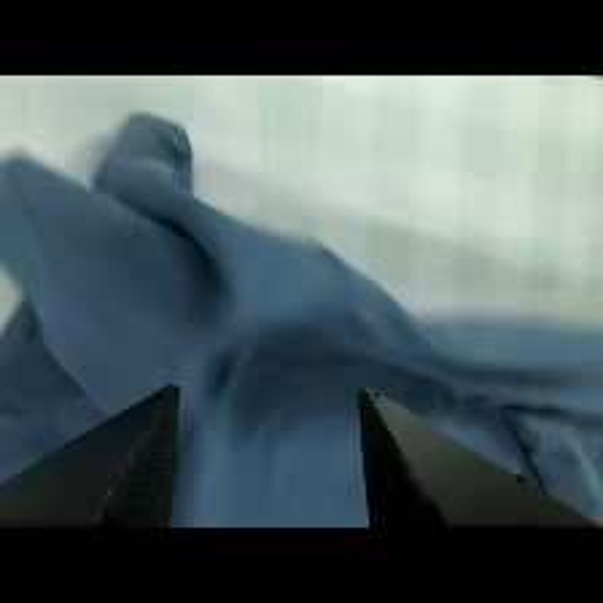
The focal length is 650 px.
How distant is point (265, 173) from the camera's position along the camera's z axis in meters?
0.338

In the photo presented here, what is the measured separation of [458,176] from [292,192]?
0.130m

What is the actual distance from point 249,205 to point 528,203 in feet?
0.742

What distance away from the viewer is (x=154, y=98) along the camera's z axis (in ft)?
0.994

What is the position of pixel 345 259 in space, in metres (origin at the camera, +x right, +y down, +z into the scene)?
(0.037, -0.030, 0.368)

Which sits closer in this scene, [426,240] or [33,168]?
[33,168]

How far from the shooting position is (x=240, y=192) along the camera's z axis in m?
0.330

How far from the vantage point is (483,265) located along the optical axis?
432 mm

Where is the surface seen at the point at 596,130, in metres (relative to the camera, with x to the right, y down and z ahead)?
(0.239, -0.138, 0.490)

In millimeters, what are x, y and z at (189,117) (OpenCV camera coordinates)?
(-44, -95, 313)

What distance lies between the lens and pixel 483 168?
42.7 cm

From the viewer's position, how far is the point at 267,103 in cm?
33.7

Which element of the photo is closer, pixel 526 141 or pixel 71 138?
pixel 71 138

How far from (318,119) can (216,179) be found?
7.3 cm

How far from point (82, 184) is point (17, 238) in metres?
0.037

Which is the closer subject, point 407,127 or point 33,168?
point 33,168

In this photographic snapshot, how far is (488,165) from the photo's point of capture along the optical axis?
0.429 metres

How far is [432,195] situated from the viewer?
403 mm

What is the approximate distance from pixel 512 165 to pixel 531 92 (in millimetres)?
54

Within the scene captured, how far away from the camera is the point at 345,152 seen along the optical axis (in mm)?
365

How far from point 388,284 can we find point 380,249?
0.85 inches
